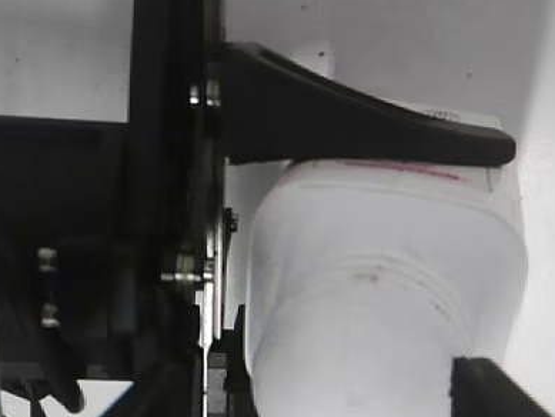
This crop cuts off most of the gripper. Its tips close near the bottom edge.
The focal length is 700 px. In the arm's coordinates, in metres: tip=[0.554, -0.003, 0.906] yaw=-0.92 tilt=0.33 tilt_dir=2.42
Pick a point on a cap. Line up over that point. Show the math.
Cap: pixel (360, 393)
Spot straight below the gripper: (324, 405)
Offset right in the picture: about 0.007 m
Offset up in the picture: about 0.004 m
Picture right, in the arm's axes = (cos(yaw), sin(yaw)) = (cos(-0.92), sin(-0.92)) = (0.606, -0.796)
Picture up, in the arm's axes = (-sin(yaw), cos(yaw)) = (0.796, 0.606)
Move = offset right * picture right + offset up * picture up = 0.007 * (0.606, -0.796) + 0.004 * (0.796, 0.606) = (0.007, -0.003) m
New position = tip + move = (0.554, -0.003) + (0.007, -0.003) = (0.561, -0.006) m
Distance to move = sqrt(0.007^2 + (-0.003)^2) = 0.008 m
Lined up before moving (within 0.02 m)? 0.008 < 0.02, so yes
